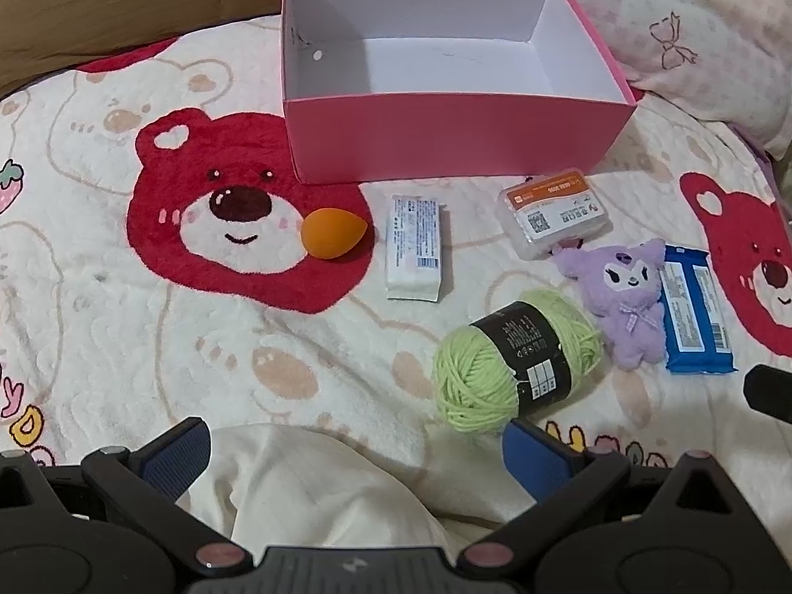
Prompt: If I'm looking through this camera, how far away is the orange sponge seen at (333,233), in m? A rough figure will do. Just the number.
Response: 0.35

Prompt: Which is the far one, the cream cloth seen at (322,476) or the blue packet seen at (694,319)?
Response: blue packet

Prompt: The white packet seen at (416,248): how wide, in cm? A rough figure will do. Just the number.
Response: 4

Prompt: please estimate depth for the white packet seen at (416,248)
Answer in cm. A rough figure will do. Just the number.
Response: 35

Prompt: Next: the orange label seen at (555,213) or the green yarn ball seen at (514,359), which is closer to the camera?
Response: green yarn ball

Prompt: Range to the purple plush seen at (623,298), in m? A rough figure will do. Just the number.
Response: 0.33

